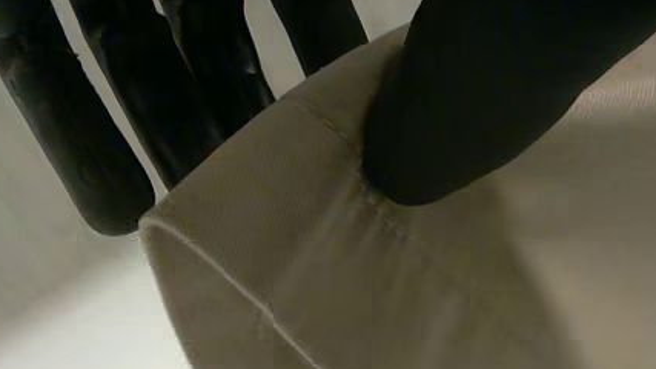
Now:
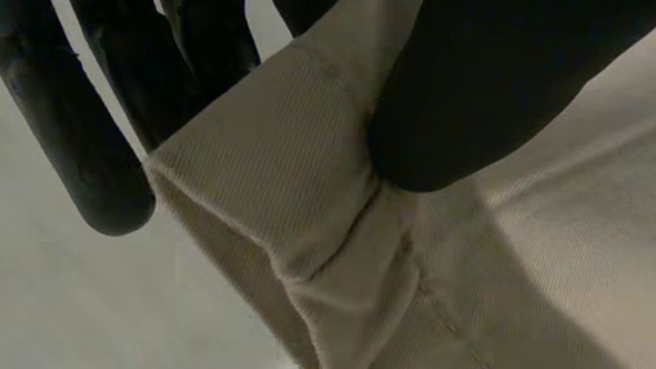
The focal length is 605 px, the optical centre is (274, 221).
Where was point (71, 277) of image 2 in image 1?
[56, 198]
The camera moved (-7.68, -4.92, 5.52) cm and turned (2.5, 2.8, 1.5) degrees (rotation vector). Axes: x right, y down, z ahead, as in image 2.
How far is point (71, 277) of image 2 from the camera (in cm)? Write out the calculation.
In image 1: (56, 198)
Lens distortion: small
Without the rotation = (56, 198) rotated by (-2.5, -2.8, -1.5) degrees = (22, 230)
Parallax in x = 22 - 71 = -49 px
Pixels from centre = 22 - 274 = -252 px
Depth = (focal length * move right - pixels from centre * move ahead) / parallax = (605 * (-7.68) - (-252) * 5.52) / (-49) = (-4646.4 - (-1391.04)) / (-49) = -3255.36 / (-49) = 66.4 cm
